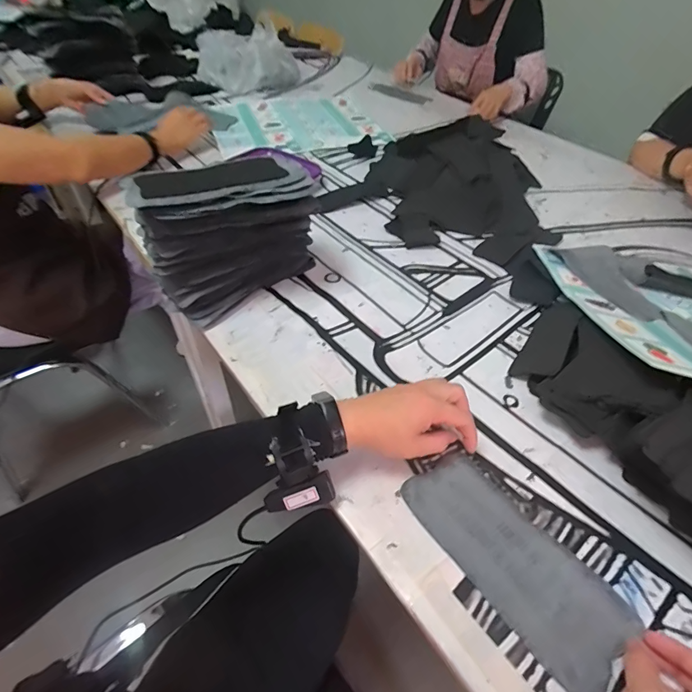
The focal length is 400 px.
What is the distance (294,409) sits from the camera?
0.425 meters

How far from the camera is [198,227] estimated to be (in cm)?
54.4

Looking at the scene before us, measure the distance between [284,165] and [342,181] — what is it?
1.392 feet

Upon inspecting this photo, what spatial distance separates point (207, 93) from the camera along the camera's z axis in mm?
1486

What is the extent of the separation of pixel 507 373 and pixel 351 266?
326mm

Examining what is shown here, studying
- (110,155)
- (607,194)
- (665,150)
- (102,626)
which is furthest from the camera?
(665,150)

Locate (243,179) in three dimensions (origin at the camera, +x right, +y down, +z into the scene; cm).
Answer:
(-14.7, -23.9, 57.5)

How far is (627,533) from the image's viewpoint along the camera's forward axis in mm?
429

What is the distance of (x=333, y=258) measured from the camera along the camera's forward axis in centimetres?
73.6

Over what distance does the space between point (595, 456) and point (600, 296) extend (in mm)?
303

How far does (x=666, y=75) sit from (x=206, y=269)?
91.96 inches

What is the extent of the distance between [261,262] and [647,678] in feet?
2.050

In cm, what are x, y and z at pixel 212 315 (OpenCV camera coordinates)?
(-20.4, -4.6, 61.1)

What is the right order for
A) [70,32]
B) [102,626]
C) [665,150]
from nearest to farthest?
[102,626]
[665,150]
[70,32]

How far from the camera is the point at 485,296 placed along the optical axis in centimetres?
69.1

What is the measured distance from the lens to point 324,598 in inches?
24.80

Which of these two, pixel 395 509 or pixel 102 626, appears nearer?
pixel 395 509

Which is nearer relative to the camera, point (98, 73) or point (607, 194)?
point (607, 194)

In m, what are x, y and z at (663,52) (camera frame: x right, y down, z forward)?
(1.407, -1.298, 1.774)

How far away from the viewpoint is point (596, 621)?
36.2 centimetres

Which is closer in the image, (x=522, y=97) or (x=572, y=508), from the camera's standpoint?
(x=572, y=508)

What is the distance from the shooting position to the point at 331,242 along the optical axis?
0.760m

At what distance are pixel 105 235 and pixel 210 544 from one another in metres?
0.811
